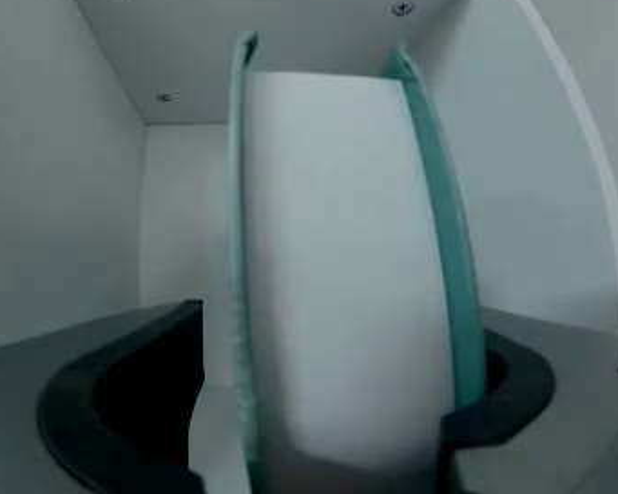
Q1. Can you tell me which is farther away, the surface at (559, 122) or the book at pixel (348, 274)?
A1. The surface at (559, 122).

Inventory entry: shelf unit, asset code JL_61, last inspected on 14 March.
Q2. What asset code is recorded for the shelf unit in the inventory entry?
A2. The recorded asset code is JL_61.

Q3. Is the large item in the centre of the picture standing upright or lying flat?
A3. Standing upright

Q4. Depth estimate for the surface at (198, 40), please. No need to be exact.
A4. 14 cm.

Q5. Checking: how far is the book at pixel (348, 274) from the surface at (559, 122)? No need to be exact.
A5. 13 cm.

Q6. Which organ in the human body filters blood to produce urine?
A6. The kidney

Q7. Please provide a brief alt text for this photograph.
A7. Teal-covered book in a white compartment

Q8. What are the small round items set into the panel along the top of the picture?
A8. Screws

